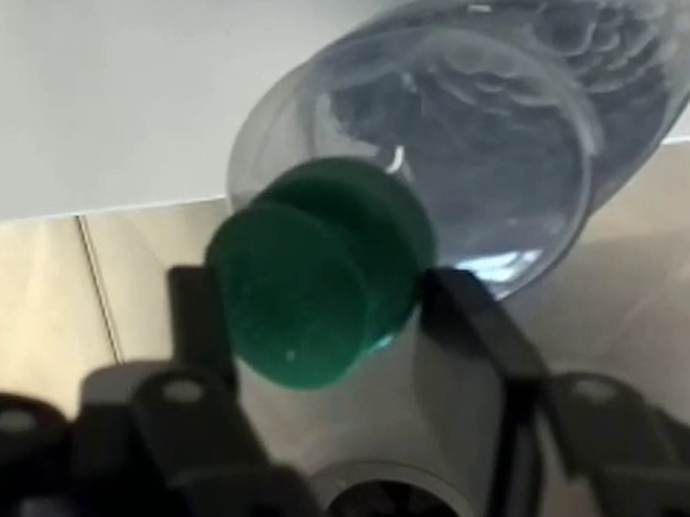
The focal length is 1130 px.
> Is the point at (x=68, y=47) more in the foreground than the point at (x=241, y=307)?
no
> Is the point at (x=528, y=465) more in the foreground than the point at (x=337, y=176)?
yes
> Is the point at (x=662, y=193) more in the foreground than the point at (x=206, y=192)?
no
> Distance of the point at (x=528, y=465) relative to the point at (x=662, y=193)? I need it in centimeters. No need to be exact. Spell it out.
forty-five centimetres
> How far away from the viewer does the point at (x=343, y=513) sit? I need it in centimeters. No need to be exact. Spell it out.
seventy centimetres
> How far apart are the point at (x=68, y=47) and the point at (x=337, y=176) in real space, point to point? I need it in centimeters. No need to be exact. Spell it out.
twenty-six centimetres
> How far do you reckon the point at (x=241, y=307) is from the point at (x=206, y=192)? I need it in centimeters. No need to be exact. Spell it out.
twenty-six centimetres
